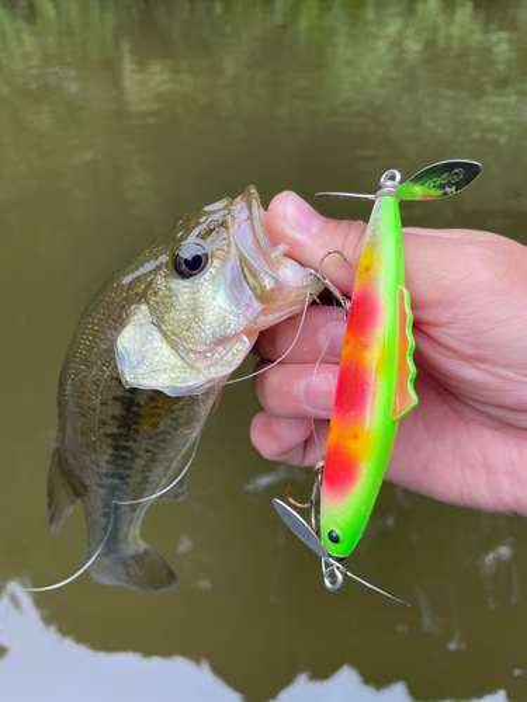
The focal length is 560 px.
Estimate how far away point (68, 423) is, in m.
0.20
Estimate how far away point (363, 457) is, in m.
0.14
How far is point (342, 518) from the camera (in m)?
0.14
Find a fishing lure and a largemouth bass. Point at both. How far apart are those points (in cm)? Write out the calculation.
Fishing lure: at (370, 375), depth ≈ 13.9 cm
Largemouth bass: at (160, 371), depth ≈ 17.0 cm
Difference across the image ≈ 5.8 cm
Depth difference = 17.0 − 13.9 = 3.1 cm
Distance = √(difference across the image² + depth difference²) = √(5.8² + 3.1²) = 6.6 cm
